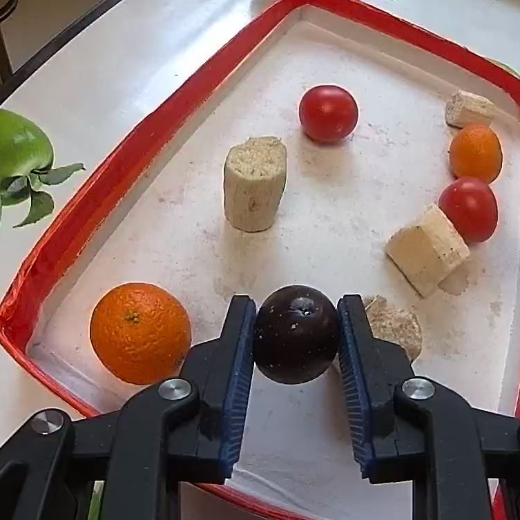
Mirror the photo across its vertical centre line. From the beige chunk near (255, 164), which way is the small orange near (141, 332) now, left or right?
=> right
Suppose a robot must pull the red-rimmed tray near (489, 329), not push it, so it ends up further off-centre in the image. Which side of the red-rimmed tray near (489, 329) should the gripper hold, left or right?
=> right
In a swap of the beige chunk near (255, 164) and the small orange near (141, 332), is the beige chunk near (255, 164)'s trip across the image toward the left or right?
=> left
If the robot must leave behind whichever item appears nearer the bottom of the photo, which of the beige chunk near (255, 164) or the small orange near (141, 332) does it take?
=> the beige chunk
